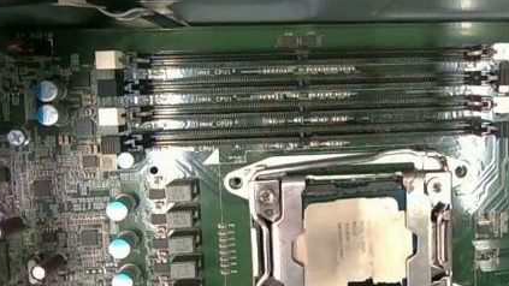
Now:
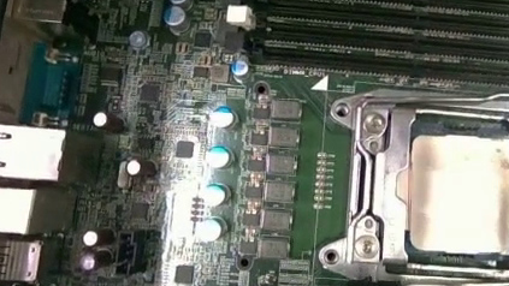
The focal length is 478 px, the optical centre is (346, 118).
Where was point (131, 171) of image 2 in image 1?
[37, 275]
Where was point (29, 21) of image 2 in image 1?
out of view
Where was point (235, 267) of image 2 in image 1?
out of view
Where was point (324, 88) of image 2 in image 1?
[215, 161]
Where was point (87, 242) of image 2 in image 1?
out of view
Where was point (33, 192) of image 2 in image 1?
out of view
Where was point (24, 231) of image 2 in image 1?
out of view
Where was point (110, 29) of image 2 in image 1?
out of view
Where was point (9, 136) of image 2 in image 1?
out of view
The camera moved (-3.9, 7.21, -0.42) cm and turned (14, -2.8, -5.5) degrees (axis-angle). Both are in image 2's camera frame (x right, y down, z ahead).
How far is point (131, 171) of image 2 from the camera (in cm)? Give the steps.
In image 1: (37, 275)
Lens distortion: small
Without the rotation = (37, 275) rotated by (-14, 2.8, 5.5) degrees = (17, 377)
Shift in y = 377 - 171 = 206 px
Pixels from centre = 377 - 118 = 259 px
Depth = (focal length * move down - pixels from centre * move ahead) / shift = (478 * 7.21 - 259 * (-0.42)) / 206 = (3446.38 - (-108.78)) / 206 = 3555.16 / 206 = 17.3 cm
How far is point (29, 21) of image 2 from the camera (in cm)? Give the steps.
In image 1: out of view, so can't triangulate
Depth by eye ~ 16.5 cm
